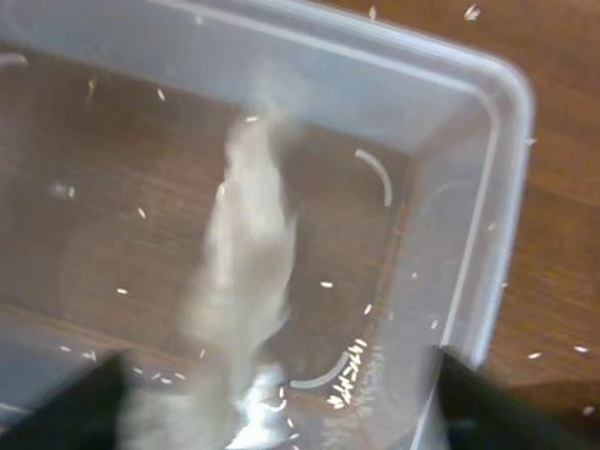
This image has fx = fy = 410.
Operator: What distance separates the point at (80, 111) from the camera? Roughly is fine.
Robot: 10 inches
Operator: please estimate depth for the point at (443, 91)
Roughly is fine.
Robot: 7 inches
Operator: What distance separates the point at (186, 230) from the camera? Roughly is fine.
Robot: 10 inches
Operator: Depth of the point at (565, 271) from the viewer? Roughly is fine.
Robot: 10 inches
Operator: If you stretched a string from the point at (280, 356) straight to the point at (226, 290), how long would it be? Roughly is fine.
Robot: 2 inches
